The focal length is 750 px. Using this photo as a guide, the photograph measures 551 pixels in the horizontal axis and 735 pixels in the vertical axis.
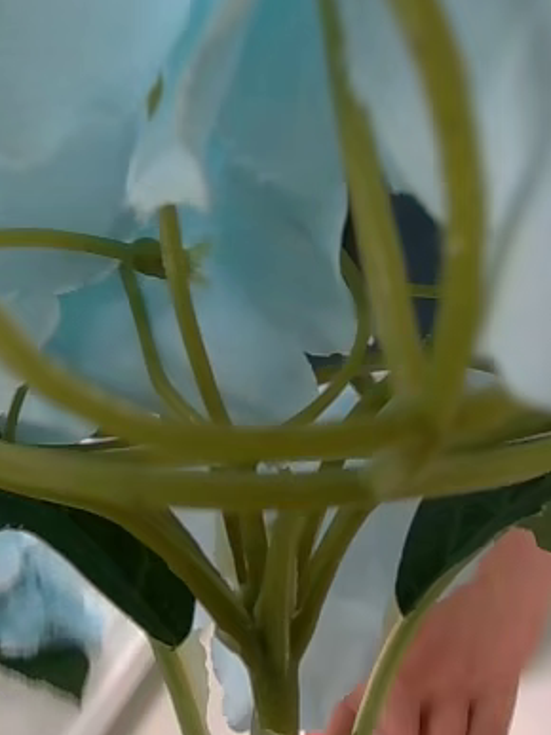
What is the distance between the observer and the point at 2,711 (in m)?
0.646

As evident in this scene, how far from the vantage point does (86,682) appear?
60.7 cm

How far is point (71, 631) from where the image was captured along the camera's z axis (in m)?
0.637

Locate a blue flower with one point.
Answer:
(73, 65)

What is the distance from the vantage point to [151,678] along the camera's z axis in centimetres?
60.1

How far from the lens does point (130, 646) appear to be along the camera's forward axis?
1.922 feet

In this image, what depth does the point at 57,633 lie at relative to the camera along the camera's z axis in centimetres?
62.5
